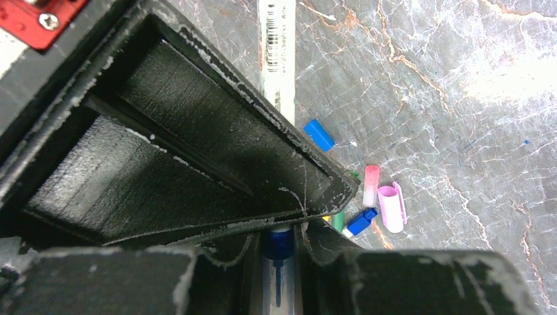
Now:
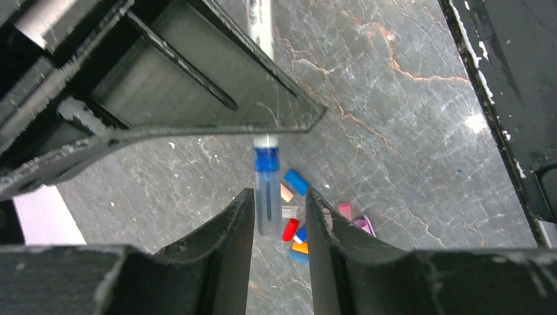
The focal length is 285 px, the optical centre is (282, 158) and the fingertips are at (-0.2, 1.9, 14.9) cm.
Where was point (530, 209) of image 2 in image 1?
out of view
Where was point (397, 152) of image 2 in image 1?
[452, 111]
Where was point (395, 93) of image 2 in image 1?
[470, 33]
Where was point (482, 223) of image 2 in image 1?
[535, 204]
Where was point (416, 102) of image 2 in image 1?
[496, 48]
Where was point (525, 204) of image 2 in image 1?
out of view
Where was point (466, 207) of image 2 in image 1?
[521, 184]
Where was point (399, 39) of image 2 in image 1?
out of view
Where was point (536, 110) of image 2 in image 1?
out of view
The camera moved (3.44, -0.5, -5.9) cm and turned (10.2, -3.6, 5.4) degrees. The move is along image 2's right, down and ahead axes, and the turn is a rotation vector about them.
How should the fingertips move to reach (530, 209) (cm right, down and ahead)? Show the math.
In image 1: out of view, so can't triangulate
Depth ≈ 24.4 cm
Right of the camera ≈ 21.5 cm
Down from the camera ≈ 4.5 cm
From the fingertips = (right, down, depth) - fingertips = (21.5, 4.5, 24.4) - (-0.2, 1.9, 14.9) = (21.7, 2.6, 9.5) cm
Would closing now pinch that exact spot? no
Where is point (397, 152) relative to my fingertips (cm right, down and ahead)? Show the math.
In image 1: (452, 111)
Lens distortion: small
With the camera's turn undone = (452, 111) rotated by (-10.2, 3.6, -5.4) degrees = (471, 144)
Shift in x = 471 - 397 = 74 px
Pixels from centre = 471 - 282 = 189 px
Depth = (focal length * move right - pixels from centre * move ahead) / shift = (285 * 3.44 - 189 * (-5.9)) / 74 = (980.4 - (-1115.1)) / 74 = 2095.5 / 74 = 28.3 cm
Right of the camera = (x - centre x) * depth / focal length = (397 - 282) * 28.3 / 285 = 11.4 cm
Down from the camera = (y - centre y) * depth / focal length = (152 - 158) * 28.3 / 285 = -0.6 cm
From the fingertips = (right, down, depth) - fingertips = (11.4, -0.6, 28.3) - (-0.2, 1.9, 14.9) = (11.6, -2.5, 13.4) cm
Would closing now pinch that exact spot? no
